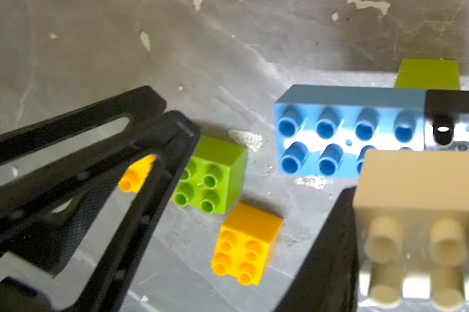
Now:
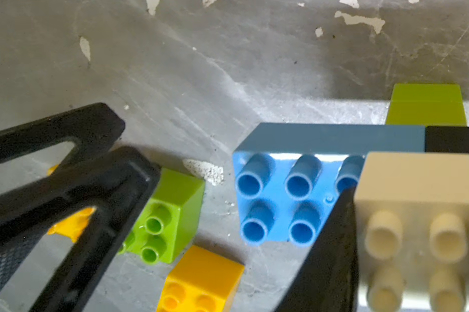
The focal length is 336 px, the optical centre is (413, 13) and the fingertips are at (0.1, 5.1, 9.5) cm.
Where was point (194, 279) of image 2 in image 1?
[243, 228]
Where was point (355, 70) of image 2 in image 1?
[367, 47]
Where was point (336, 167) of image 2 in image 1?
[354, 116]
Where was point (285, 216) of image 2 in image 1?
[314, 155]
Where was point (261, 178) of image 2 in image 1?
[296, 123]
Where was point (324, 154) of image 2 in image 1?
[344, 106]
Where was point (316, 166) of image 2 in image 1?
[338, 114]
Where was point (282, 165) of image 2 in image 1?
[311, 114]
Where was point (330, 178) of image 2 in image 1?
[350, 124]
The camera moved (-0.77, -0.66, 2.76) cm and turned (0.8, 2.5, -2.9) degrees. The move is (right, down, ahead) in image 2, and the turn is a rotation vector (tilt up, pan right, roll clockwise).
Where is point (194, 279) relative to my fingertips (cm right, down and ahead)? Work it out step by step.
Same point in image 1: (243, 228)
Lens distortion: small
Without the rotation = (243, 228) rotated by (-0.8, -2.5, 2.9) degrees = (211, 230)
Disparity in y = 230 - 279 = -49 px
Pixels from centre = 230 - 13 = 217 px
Depth = (focal length × move down - pixels from centre × move ahead) / disparity = (336 × (-0.66) - 217 × 2.76) / (-49) = (-221.76 - 598.92) / (-49) = -820.68 / (-49) = 16.7 cm
Right of the camera ≈ -10.9 cm
Down from the camera ≈ 12.3 cm
From the fingertips = (right, down, depth) - fingertips = (-10.9, 12.3, 16.7) - (0.1, 5.1, 9.5) = (-11.0, 7.2, 7.2) cm
Between the fingers? no
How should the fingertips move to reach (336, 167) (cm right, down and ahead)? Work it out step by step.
Same point in image 1: (354, 116)
Lens distortion: small
Without the rotation = (354, 116) rotated by (-0.8, -2.5, 2.9) degrees = (333, 119)
Disparity in y = 119 - 167 = -48 px
Pixels from centre = 119 - 13 = 106 px
Depth = (focal length × move down - pixels from centre × move ahead) / disparity = (336 × (-0.66) - 106 × 2.76) / (-48) = (-221.76 - 292.56) / (-48) = -514.32 / (-48) = 10.7 cm
Right of the camera ≈ -2.5 cm
Down from the camera ≈ 4.6 cm
From the fingertips = (right, down, depth) - fingertips = (-2.5, 4.6, 10.7) - (0.1, 5.1, 9.5) = (-2.6, -0.5, 1.2) cm
Between the fingers? maybe
